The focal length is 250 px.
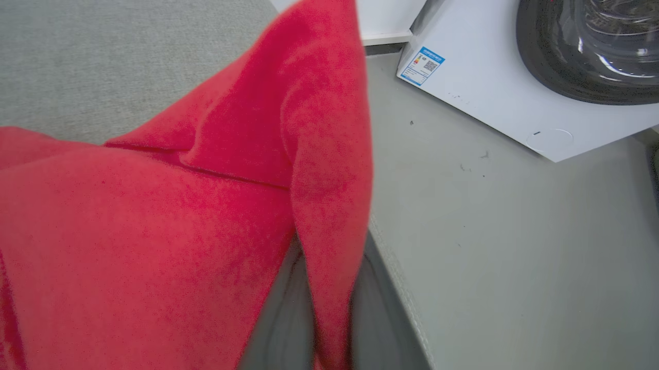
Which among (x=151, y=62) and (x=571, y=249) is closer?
(x=151, y=62)

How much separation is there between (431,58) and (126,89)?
68.9 cm

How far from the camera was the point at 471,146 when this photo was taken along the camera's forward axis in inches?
30.22

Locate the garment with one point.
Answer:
[155, 232]

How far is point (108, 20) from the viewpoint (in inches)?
7.29

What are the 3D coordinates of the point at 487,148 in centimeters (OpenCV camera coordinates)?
(50.4, -10.4, 78.6)

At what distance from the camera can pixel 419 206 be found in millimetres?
642

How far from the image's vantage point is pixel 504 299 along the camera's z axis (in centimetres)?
62.5

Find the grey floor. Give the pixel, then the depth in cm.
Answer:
[489,232], 68.1 cm

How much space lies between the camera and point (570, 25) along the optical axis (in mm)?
477

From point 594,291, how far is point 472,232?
1.313 feet

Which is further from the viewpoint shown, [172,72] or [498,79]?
[498,79]

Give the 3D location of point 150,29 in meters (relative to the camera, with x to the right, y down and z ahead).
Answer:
(-0.142, -0.121, 0.194)

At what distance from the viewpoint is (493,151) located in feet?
2.60

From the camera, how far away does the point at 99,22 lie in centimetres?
18.2

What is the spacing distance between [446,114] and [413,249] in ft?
1.47

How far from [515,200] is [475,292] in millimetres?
327

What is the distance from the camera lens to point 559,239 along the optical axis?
0.75m

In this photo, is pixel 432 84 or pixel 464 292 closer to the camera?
pixel 464 292
